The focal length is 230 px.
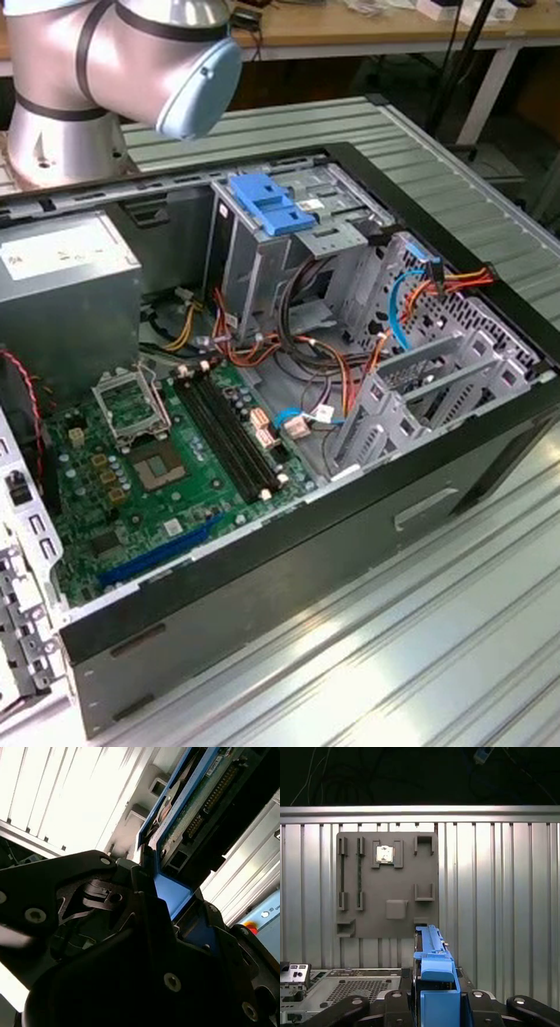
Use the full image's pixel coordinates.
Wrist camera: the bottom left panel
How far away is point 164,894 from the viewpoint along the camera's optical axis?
0.443 ft

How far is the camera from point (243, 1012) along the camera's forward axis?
0.069m

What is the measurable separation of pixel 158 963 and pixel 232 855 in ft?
1.551

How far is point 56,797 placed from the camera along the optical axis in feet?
1.472

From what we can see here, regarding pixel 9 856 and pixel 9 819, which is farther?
pixel 9 856

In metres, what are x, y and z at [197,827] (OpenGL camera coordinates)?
(0.031, 0.033, -0.125)

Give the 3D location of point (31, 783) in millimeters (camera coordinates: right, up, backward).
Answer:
(-204, 196, -437)

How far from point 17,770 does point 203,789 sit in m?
0.431

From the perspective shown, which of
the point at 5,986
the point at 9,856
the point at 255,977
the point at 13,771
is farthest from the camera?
the point at 9,856

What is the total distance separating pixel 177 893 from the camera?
13.4 cm

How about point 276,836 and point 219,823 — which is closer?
point 219,823

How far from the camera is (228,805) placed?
114 millimetres

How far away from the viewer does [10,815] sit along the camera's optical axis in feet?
1.549

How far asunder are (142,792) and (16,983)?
1.375 feet

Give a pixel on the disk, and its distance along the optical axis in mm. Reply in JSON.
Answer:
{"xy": [206, 799], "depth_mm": 119}

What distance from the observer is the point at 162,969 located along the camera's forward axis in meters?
0.068

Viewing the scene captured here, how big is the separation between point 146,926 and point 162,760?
1.319ft

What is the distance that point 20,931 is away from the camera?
64 millimetres
